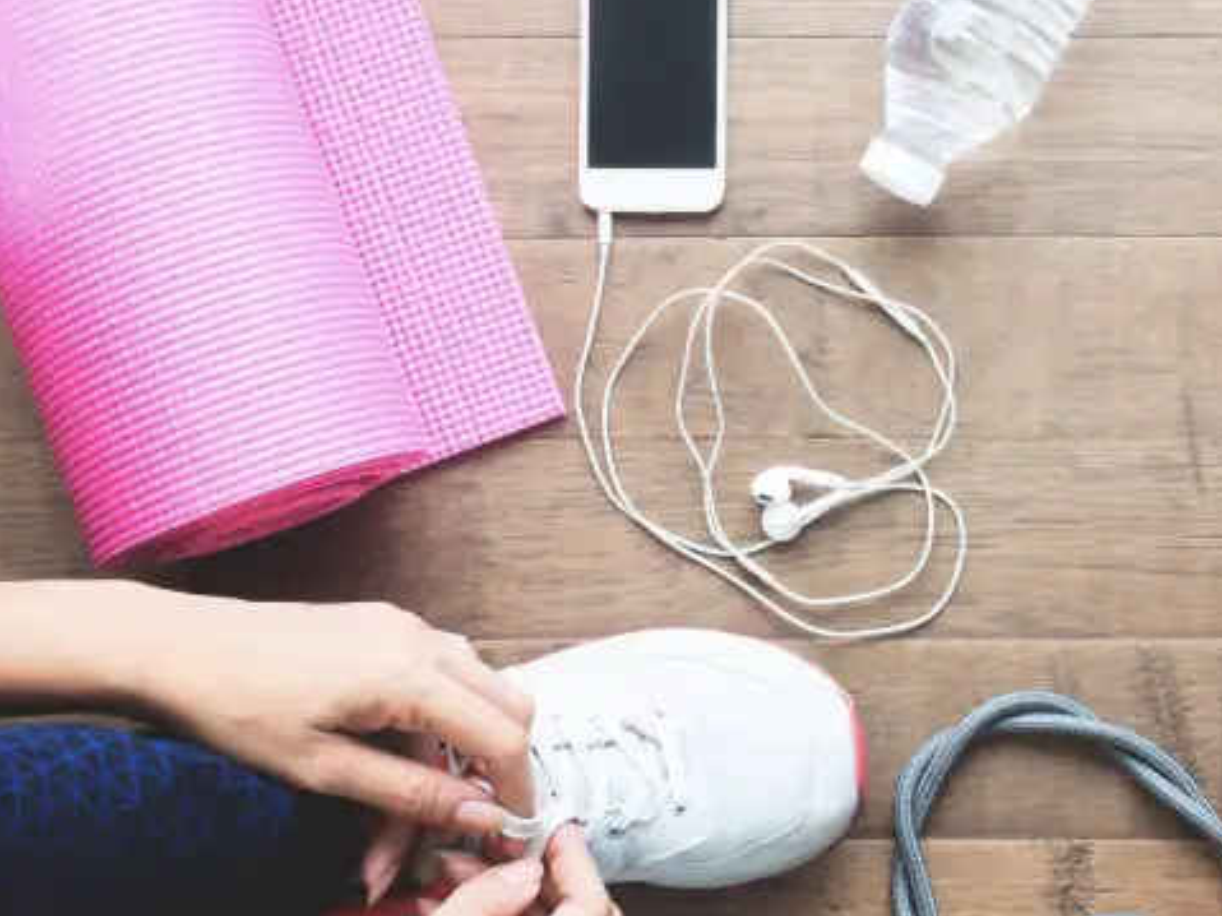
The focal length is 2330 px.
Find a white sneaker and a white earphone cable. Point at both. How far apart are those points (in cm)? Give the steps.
White sneaker: pixel (692, 756), depth ≈ 90.7 cm
White earphone cable: pixel (787, 514), depth ≈ 94.6 cm
Gap across the image ≈ 10.2 cm
Depth gap = 94.6 - 90.7 = 3.9 cm
Distance = sqrt(gap across the image^2 + depth gap^2) = sqrt(10.2^2 + 3.9^2) = 10.9 cm
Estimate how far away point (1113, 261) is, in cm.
96.7
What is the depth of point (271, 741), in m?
0.79
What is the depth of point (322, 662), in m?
0.79
